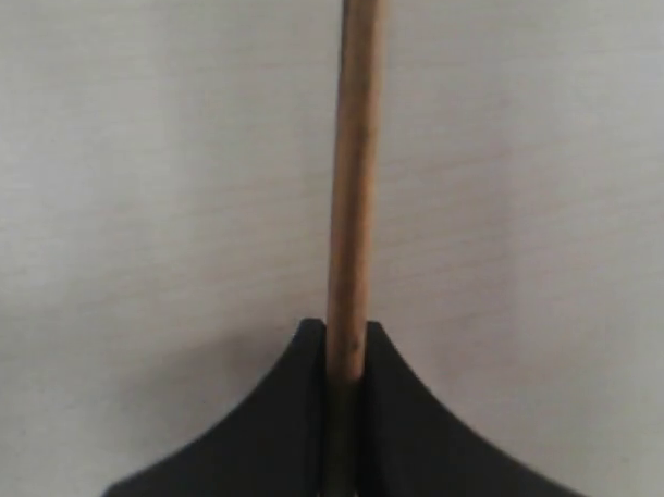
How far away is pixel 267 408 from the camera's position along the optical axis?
80mm

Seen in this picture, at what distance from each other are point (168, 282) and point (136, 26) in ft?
0.179

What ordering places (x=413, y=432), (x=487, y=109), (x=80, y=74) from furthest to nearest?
(x=487, y=109), (x=80, y=74), (x=413, y=432)

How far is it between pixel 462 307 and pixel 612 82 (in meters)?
0.069

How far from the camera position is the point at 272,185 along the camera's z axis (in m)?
0.121

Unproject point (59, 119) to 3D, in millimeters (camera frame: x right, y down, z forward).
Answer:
(-56, -27, 109)

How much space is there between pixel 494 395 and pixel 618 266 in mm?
48

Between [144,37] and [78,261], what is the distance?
4.9 centimetres

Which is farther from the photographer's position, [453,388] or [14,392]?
[453,388]

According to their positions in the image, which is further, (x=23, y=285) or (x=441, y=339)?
(x=441, y=339)

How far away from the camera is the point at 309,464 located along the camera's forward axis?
0.064 metres

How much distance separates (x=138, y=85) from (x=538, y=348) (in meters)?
0.117

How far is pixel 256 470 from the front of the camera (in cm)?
6.2

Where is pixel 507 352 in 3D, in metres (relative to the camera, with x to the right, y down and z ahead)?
(0.046, 0.027, 0.143)

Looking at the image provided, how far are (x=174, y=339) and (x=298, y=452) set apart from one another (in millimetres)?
63

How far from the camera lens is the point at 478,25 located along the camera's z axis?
5.00 inches

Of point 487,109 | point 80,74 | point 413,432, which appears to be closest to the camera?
point 413,432

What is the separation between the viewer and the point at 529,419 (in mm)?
147

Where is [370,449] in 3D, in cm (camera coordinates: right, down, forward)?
(0.5, 2.6, 7.1)

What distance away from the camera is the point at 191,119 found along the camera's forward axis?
0.377 ft

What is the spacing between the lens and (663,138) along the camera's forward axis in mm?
144

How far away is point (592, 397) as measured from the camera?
15.1 centimetres

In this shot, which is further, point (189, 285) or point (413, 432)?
point (189, 285)
